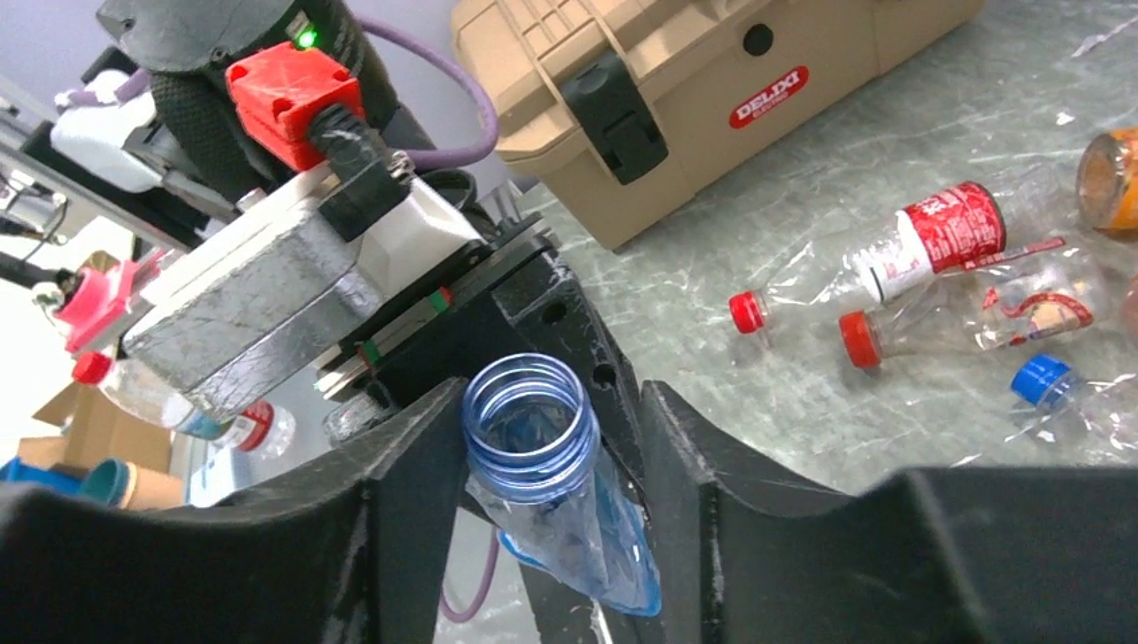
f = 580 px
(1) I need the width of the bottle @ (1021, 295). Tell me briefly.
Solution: Side to side, the width of the bottle @ (1021, 295) is about 0.056 meters.
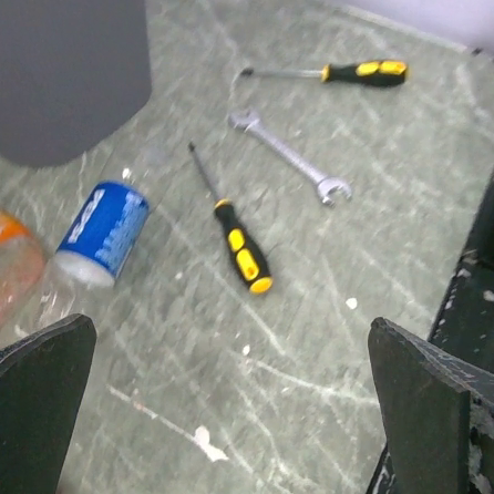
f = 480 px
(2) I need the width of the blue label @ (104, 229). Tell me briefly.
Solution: Side to side, the width of the blue label @ (104, 229) is about 0.051 meters.
